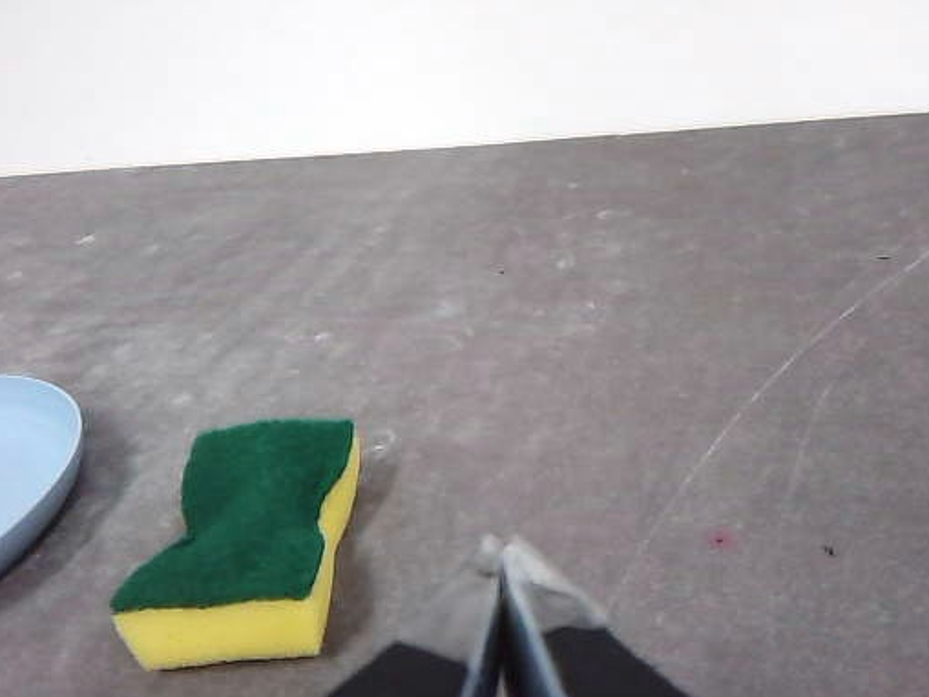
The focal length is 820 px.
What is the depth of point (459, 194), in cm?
67.0
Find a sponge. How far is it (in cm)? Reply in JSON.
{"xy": [240, 590], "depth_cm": 27.0}
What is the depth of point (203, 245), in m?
0.64
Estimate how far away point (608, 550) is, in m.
0.31
